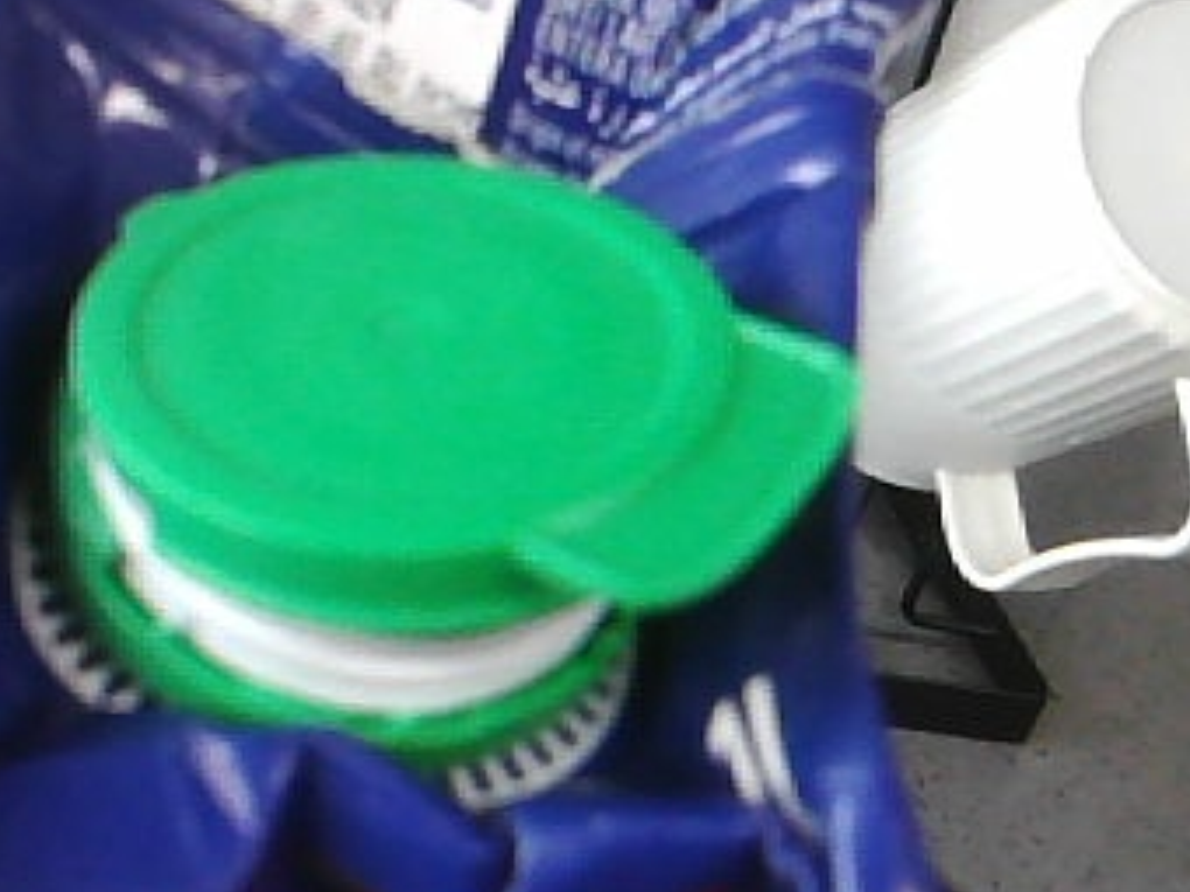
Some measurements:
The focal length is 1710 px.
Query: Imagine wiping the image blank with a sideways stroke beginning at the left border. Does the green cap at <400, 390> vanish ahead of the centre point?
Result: yes
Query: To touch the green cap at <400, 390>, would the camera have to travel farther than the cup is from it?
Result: no
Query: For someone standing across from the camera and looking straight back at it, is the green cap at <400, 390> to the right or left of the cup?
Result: right
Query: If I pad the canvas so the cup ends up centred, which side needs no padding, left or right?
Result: left
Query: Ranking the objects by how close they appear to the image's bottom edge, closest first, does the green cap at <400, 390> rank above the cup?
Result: yes
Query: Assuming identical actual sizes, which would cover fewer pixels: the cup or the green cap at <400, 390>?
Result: the cup
